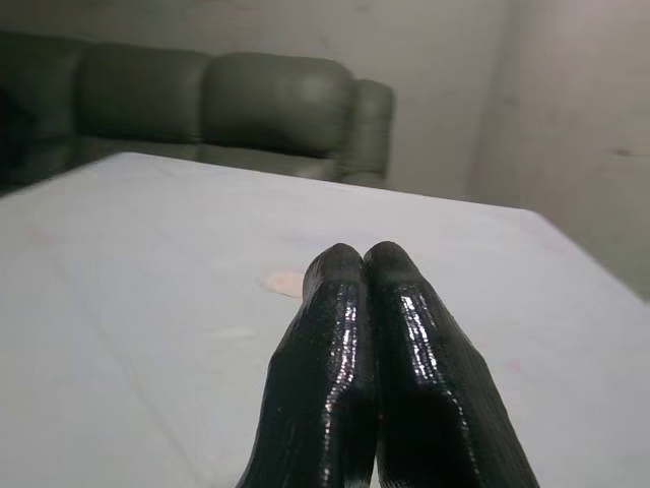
Input: Estimate the distance from the camera to pixel <604, 413>. Answer in mm.
Output: 266 mm.
Input: how far away is pixel <648, 130> from the camera in this shot
Answer in mm.
Output: 745 mm.
Input: Pixel <101, 409> — depth in mm?
Output: 232 mm.
Input: How far from the camera would you say pixel <561, 137> is in mm?
Output: 906 mm.
Input: Compute the depth of pixel <195, 168> in camera coordinates. Answer in mm.
Output: 872 mm.
Input: Kindly provide the distance between pixel <561, 137> and pixel <648, 130>. Answer in mm.
Output: 176 mm.
Input: Between pixel <575, 198> and pixel <604, 413>, how far is it in mm?
Output: 692 mm.
Input: What's the z-distance of pixel <215, 456> from the camera in mm?
Output: 213 mm.
